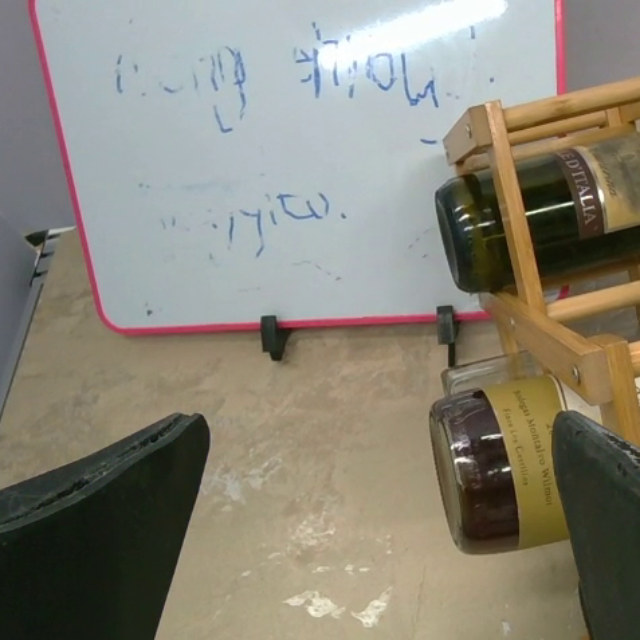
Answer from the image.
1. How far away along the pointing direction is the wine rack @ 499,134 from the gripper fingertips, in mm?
About 184 mm.
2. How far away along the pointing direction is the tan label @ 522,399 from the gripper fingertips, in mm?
About 62 mm.
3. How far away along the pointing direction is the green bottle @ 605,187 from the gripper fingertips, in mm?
About 196 mm.
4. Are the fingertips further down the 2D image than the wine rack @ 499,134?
Yes.
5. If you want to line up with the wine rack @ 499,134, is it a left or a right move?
Right.
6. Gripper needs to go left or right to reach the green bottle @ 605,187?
Right.
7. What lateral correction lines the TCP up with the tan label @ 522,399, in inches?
Right 2.3 in.
